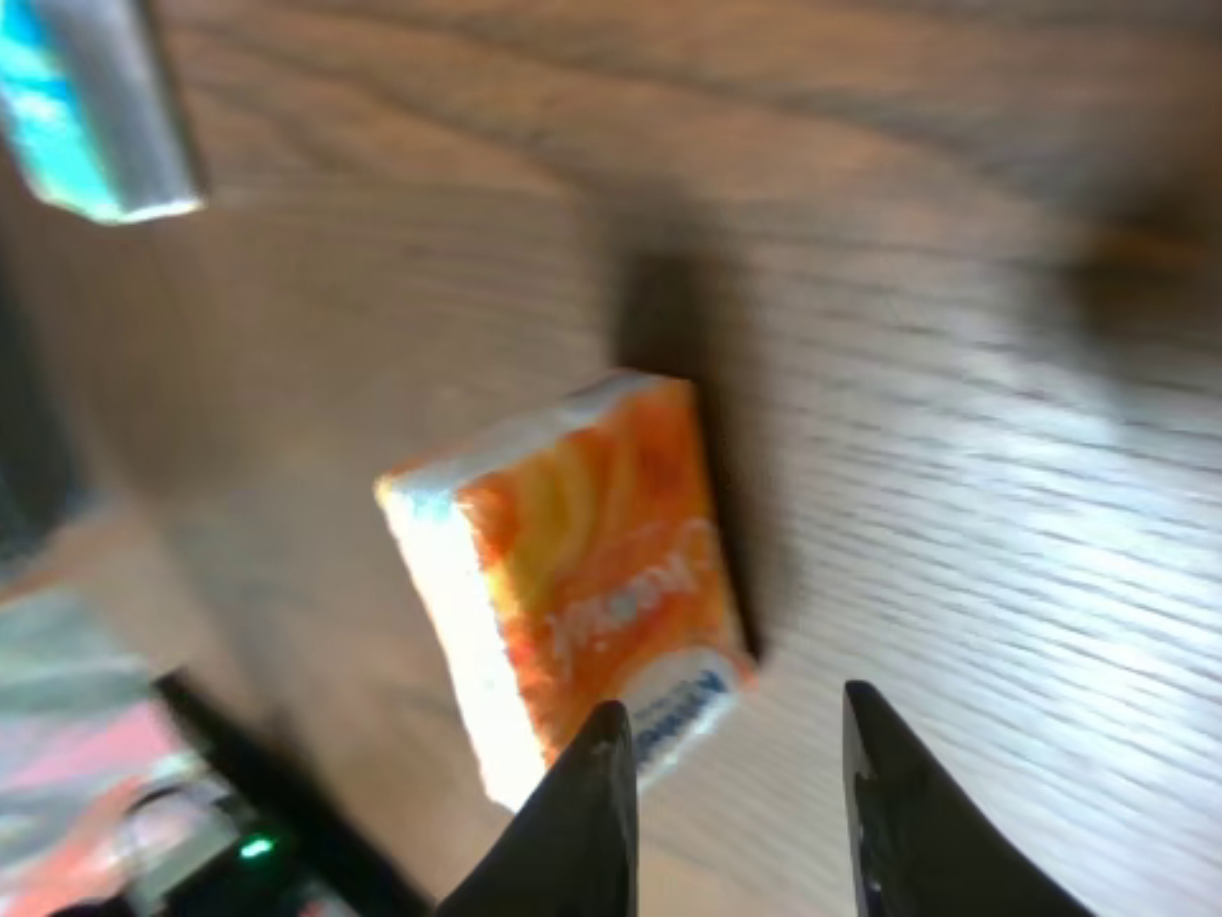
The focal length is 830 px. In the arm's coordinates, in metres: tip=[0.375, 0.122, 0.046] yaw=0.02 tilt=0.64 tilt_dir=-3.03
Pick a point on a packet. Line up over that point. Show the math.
Packet: at (551, 523)
Spot straight below the gripper: (926, 533)
Offset right in the picture ≈ -0.047 m
Offset up in the picture ≈ 0.004 m
Picture right, in the arm's axes = (cos(yaw), sin(yaw)) = (cos(0.02), sin(0.02)) = (1.000, 0.020)
Picture up, in the arm's axes = (-sin(yaw), cos(yaw)) = (-0.020, 1.000)
Move = offset right × picture right + offset up × picture up = -0.047 × (1.000, 0.020) + 0.004 × (-0.020, 1.000) = (-0.047, 0.003) m
Target = tip + move = (0.375, 0.122) + (-0.047, 0.003) = (0.328, 0.125) m
Distance to move = √((-0.047)² + 0.003²) = 0.047 m
Lined up to begin with (within 0.02 m)? 0.047 ≥ 0.02, so no
